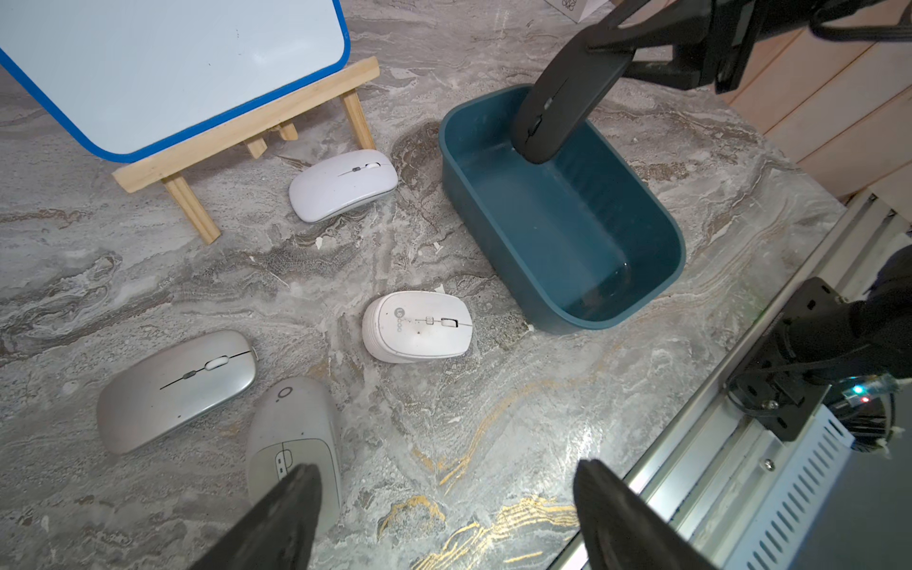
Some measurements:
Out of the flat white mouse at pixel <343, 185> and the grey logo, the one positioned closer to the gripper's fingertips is the grey logo.
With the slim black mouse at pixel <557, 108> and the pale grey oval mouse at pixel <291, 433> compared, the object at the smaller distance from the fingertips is the pale grey oval mouse.
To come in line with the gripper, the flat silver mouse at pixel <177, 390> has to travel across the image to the right.
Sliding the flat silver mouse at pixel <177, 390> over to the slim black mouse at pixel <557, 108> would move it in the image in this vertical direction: up.
